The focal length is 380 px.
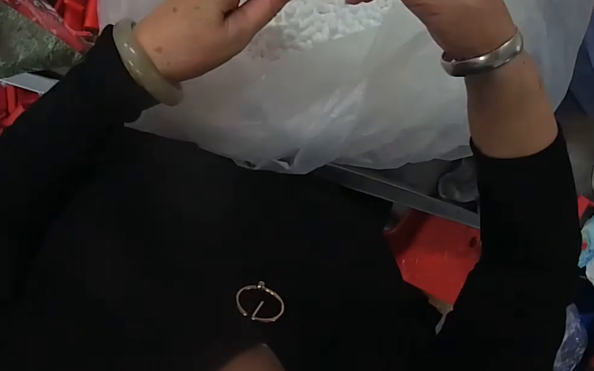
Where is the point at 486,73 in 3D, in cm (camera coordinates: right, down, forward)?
(11.6, -6.4, 19.7)

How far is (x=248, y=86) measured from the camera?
0.317 metres

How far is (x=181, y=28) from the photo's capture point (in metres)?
0.200

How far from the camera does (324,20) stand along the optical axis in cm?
36.7

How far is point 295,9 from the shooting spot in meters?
0.361

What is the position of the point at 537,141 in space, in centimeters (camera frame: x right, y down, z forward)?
(15.7, -2.5, 20.5)

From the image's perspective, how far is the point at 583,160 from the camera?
1.736ft

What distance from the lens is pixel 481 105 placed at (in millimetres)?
219

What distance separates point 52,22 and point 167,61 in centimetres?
19.1

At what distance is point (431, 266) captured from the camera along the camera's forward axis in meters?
0.730

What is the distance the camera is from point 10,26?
0.261 m

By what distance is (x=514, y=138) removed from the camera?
20.6 cm

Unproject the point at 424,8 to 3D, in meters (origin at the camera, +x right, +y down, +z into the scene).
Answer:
(0.071, -0.092, 0.176)
